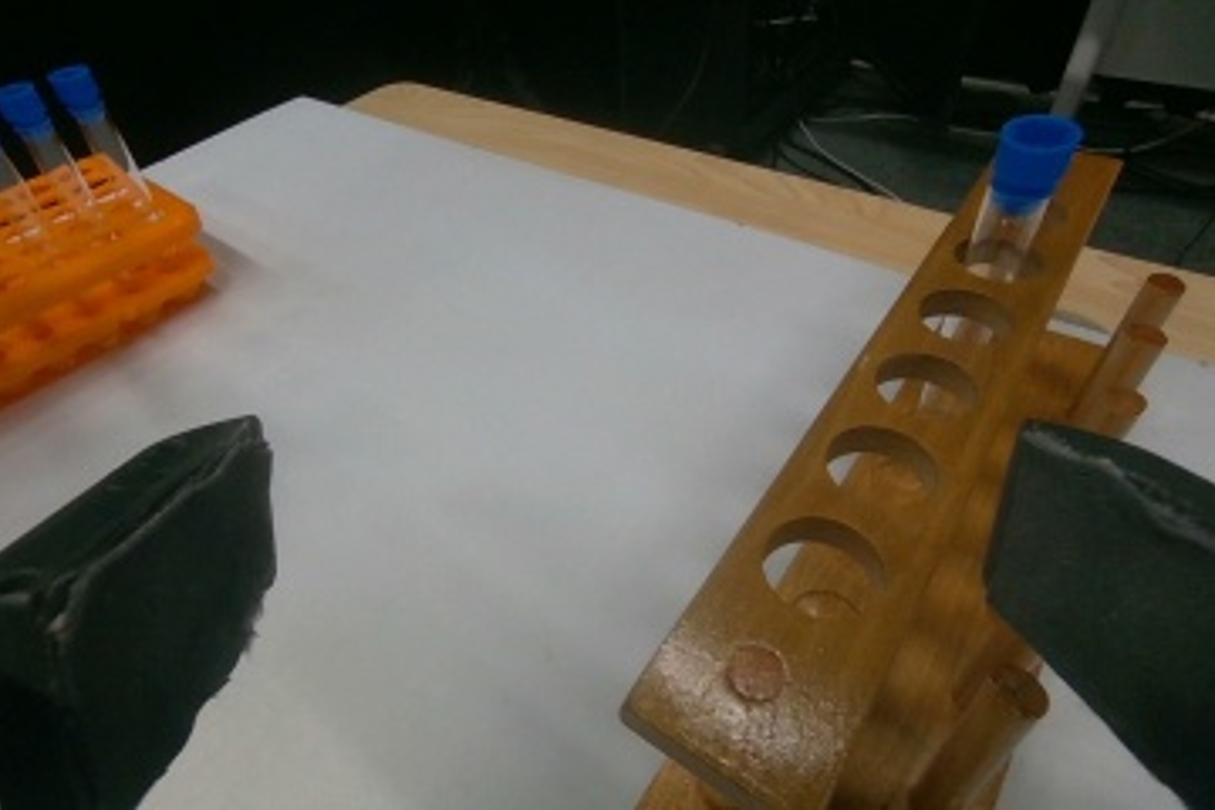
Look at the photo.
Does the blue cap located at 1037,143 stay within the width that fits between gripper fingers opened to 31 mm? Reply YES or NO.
YES
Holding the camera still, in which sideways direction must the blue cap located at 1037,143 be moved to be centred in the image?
Left
